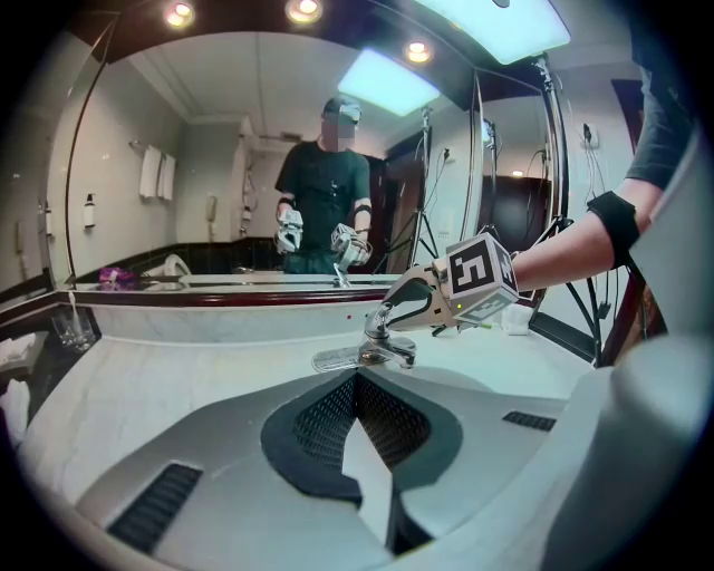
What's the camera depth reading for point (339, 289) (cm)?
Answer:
about 41.0 cm
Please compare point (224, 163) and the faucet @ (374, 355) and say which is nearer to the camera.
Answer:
the faucet @ (374, 355)
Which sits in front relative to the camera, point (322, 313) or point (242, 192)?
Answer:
point (322, 313)
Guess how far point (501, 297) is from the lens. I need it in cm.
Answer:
about 14.2 cm
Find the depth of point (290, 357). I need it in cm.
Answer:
about 33.9 cm
